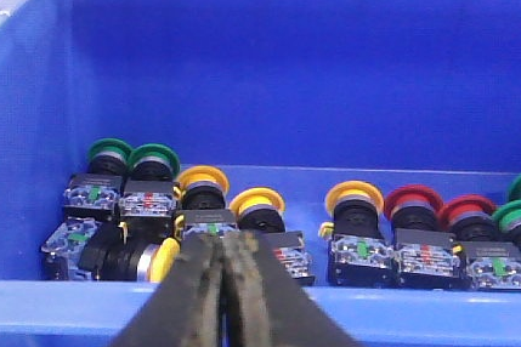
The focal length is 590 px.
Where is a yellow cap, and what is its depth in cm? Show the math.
Pixel: (259, 195)
Endpoints: (231, 203), (281, 199)
Span in the image = sqrt((281 - 231)^2 + (203 - 199)^2) = 50 px
True span: about 3.4 cm
Depth = focal length * true span / span in the image = 590 * 3.4 / 50 = 40.1 cm
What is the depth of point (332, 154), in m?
0.468
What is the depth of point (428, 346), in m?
0.140
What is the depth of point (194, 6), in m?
0.413
